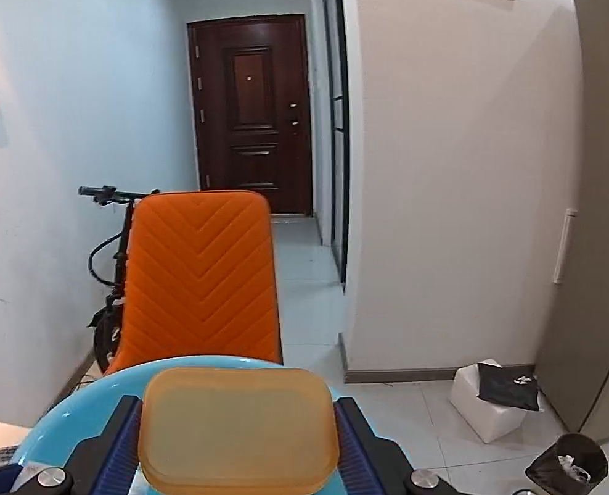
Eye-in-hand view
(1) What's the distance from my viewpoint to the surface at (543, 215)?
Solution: 4.5 feet.
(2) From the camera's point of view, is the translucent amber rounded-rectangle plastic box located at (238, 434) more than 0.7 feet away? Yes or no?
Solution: No.
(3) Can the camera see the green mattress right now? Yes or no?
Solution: No.
